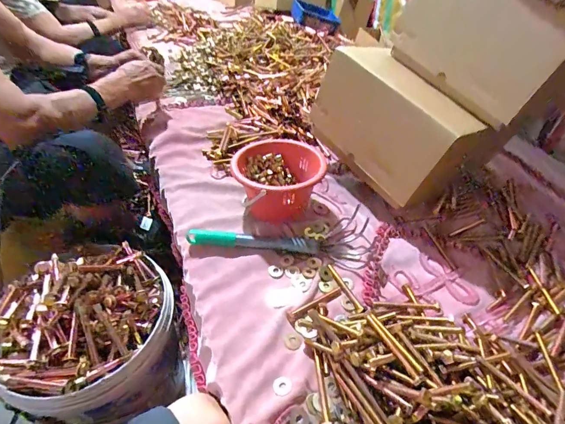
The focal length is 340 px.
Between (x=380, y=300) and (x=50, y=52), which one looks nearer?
(x=380, y=300)

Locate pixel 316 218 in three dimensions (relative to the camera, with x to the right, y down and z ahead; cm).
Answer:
(6.9, 1.4, 68.4)

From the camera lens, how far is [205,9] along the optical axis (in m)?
1.517

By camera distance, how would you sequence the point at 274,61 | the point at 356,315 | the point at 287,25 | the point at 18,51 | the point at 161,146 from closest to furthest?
the point at 356,315
the point at 161,146
the point at 18,51
the point at 274,61
the point at 287,25

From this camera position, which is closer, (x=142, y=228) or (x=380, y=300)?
(x=380, y=300)

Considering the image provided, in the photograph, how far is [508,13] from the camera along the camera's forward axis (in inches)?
22.77

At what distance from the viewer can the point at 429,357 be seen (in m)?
0.453

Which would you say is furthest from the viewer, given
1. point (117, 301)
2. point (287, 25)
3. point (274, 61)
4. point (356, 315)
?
point (287, 25)

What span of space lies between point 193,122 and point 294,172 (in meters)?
0.351

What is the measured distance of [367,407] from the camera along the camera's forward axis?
438 mm

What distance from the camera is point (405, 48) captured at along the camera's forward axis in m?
0.681

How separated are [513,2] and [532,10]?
0.106 ft

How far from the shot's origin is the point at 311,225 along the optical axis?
673 mm

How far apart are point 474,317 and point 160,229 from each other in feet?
2.743

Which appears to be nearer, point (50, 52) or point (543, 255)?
point (543, 255)

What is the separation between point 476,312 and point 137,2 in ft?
5.657

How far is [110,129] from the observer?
727mm

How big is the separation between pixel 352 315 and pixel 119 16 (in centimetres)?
157.6

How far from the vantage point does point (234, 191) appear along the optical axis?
28.84 inches

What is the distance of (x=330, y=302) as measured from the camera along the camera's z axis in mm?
557

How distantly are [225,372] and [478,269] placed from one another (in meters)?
0.479

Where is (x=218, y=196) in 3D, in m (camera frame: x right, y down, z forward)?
(-0.134, -0.033, 0.713)

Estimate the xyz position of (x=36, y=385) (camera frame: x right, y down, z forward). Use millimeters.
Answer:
(-385, 273, 539)
